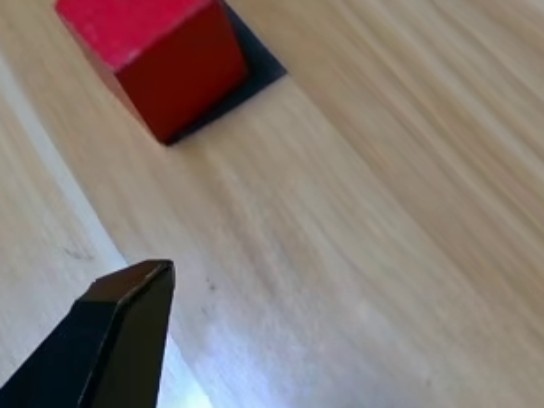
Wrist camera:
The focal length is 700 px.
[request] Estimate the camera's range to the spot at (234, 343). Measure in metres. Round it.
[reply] 0.21 m
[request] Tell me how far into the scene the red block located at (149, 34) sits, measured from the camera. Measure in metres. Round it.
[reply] 0.22 m
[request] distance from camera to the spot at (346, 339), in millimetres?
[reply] 202 mm
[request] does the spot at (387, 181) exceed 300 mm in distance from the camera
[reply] no
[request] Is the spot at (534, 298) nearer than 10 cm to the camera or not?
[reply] no
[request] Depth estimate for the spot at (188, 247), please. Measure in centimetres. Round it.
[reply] 23 cm
